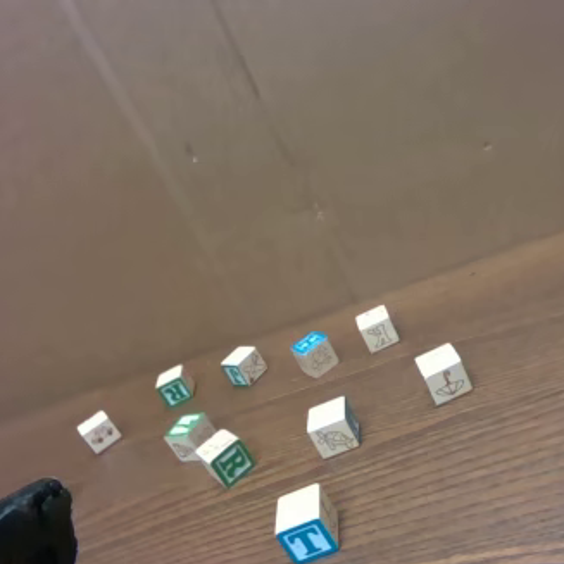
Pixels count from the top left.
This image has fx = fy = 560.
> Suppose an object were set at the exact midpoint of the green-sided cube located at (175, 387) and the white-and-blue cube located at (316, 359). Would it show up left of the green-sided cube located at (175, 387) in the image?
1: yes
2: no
2
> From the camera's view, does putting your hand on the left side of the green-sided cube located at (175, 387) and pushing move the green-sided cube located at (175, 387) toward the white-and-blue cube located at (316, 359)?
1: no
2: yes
2
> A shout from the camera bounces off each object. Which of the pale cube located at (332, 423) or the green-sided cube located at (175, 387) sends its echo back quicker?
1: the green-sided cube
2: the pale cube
2
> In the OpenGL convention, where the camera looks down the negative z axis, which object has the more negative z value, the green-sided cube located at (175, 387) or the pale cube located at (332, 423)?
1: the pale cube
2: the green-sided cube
2
